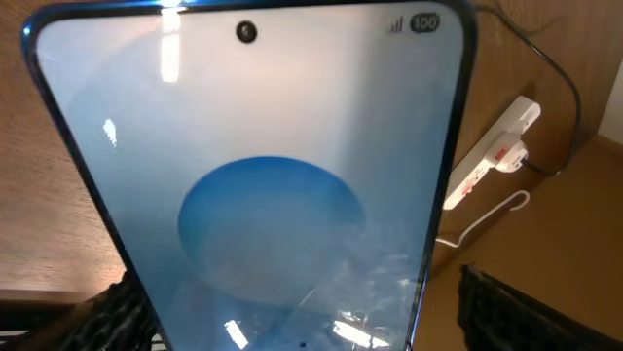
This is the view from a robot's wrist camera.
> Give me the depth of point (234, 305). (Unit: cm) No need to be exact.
I'd estimate 9 cm.
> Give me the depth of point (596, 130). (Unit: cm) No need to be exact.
I'd estimate 77 cm.
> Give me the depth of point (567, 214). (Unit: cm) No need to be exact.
I'd estimate 76 cm.
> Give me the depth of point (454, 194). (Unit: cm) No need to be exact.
I'd estimate 51 cm.
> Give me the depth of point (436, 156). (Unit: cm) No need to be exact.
I'd estimate 7 cm.
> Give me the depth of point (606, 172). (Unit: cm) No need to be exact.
I'd estimate 75 cm.
